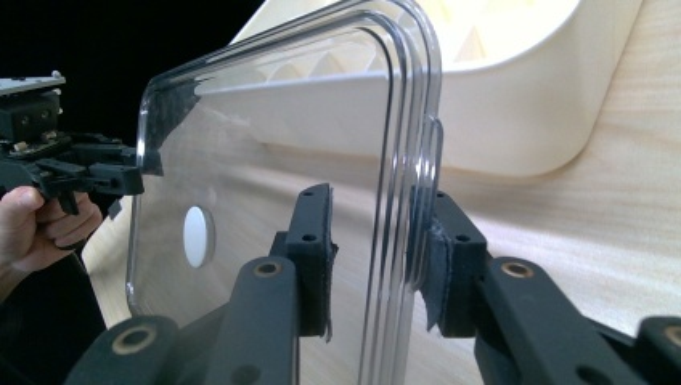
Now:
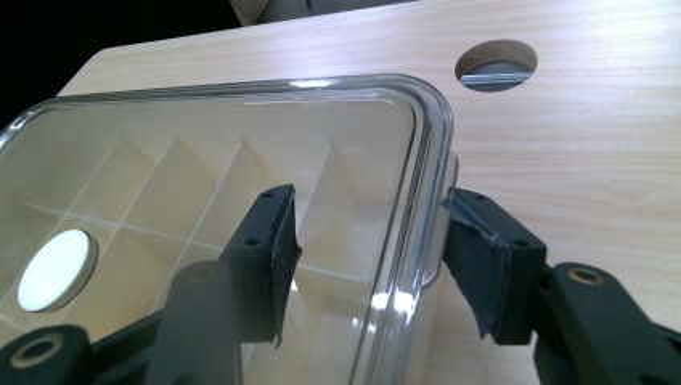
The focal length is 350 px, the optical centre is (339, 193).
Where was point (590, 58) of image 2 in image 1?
out of view
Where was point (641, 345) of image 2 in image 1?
on the gripper
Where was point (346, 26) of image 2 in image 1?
out of view
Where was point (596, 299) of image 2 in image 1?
on the gripper
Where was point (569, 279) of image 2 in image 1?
on the gripper
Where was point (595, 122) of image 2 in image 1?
out of view
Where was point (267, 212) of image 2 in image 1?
on the gripper
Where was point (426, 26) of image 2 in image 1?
out of view
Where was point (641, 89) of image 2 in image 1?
out of view
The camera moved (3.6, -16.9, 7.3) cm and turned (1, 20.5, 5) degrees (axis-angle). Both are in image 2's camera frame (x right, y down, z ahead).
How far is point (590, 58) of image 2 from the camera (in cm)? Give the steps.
Same point in image 1: out of view, so can't triangulate
Depth ≈ 20.0 cm
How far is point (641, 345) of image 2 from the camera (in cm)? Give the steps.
Same point in image 1: it moves with the camera, so can't triangulate
Depth ≈ 5.3 cm
